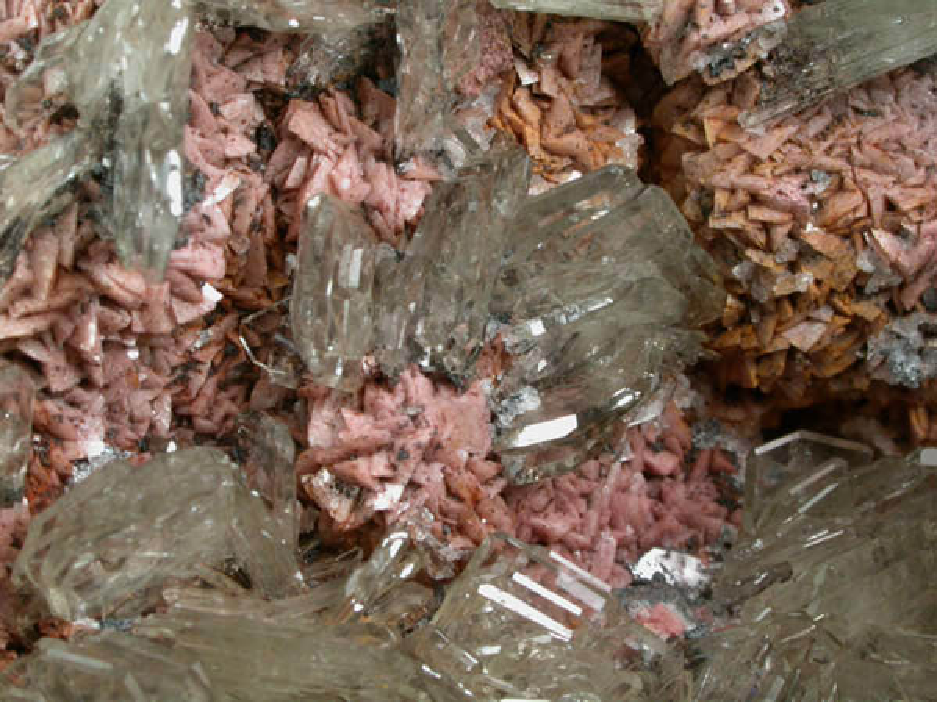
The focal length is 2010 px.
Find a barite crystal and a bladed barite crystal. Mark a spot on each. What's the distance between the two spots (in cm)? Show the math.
Barite crystal: at (592, 316), depth: about 9.2 cm
Bladed barite crystal: at (147, 537), depth: about 8.4 cm
Gap across the image: about 2.1 cm
Depth gap = 9.2 - 8.4 = 0.8 cm
Straight-line distance = sqrt(gap across the image^2 + depth gap^2) = sqrt(2.1^2 + 0.8^2) = 2.2 cm
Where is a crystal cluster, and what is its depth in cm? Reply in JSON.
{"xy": [828, 579], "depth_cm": 9.1}
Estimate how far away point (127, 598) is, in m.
0.084
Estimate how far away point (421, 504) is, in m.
0.089
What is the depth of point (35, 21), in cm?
8.4
